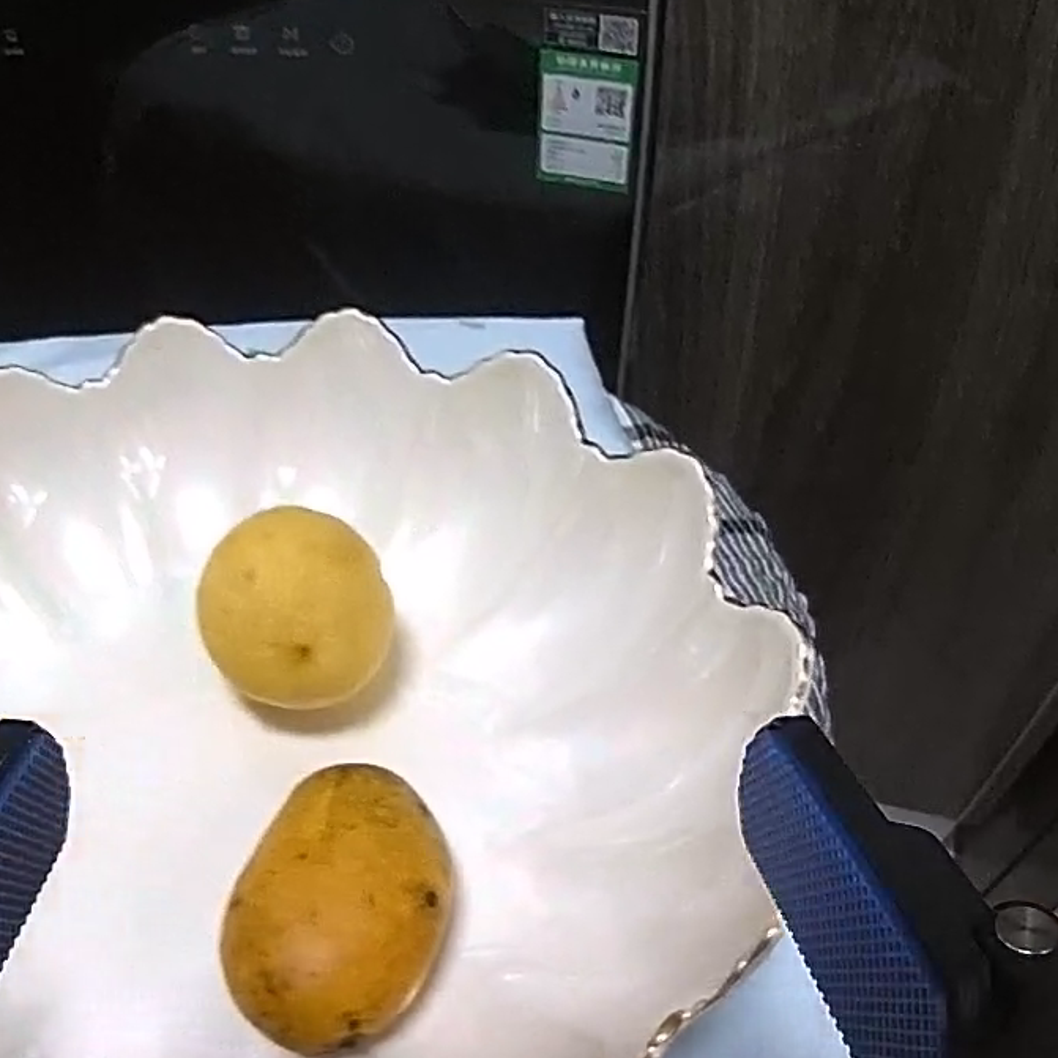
Prompt: If you pan a magnifier downward starting at the photo's top edge, which of the round yellow citrus or the mango does it pass over first?
Response: The round yellow citrus.

Prompt: If this photo were printed as a transparency, would the mango appear on the left or right when viewed face-down?
Response: Right.

